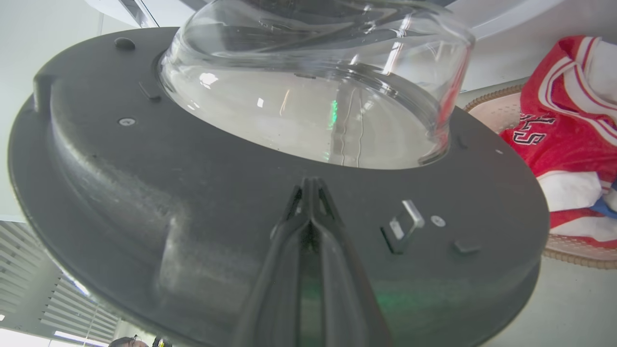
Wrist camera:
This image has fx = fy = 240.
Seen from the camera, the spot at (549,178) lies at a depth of 13.7 inches.
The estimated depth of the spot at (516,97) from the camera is 15.4 inches.
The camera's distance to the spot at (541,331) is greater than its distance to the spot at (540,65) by 3.6 inches.
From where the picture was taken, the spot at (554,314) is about 15.4 inches away.
